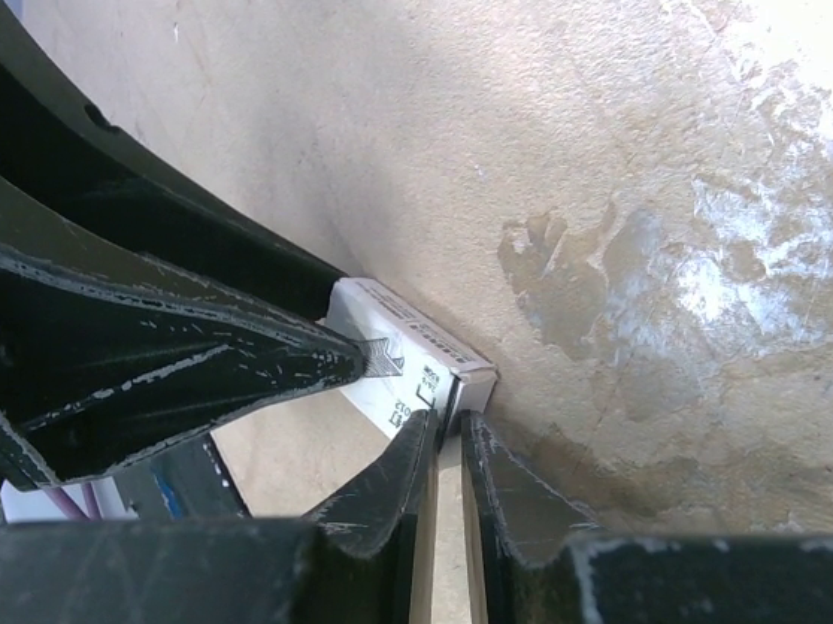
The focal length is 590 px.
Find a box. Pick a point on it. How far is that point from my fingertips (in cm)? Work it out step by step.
Where the fingertips would meet: at (449, 423), depth ≈ 14.9 cm
Box: at (424, 366), depth ≈ 14.7 cm
Ahead = object depth - fingertip depth = 14.7 - 14.9 = -0.2 cm
Right of the fingertips ≈ -0.6 cm
Down from the fingertips ≈ -1.4 cm
Total distance = √(ahead² + right² + down²) = √((-0.2)² + (-0.6)² + (-1.4)²) = 1.5 cm
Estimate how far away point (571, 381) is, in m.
0.137
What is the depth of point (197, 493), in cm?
29.4
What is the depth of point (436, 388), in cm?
14.6
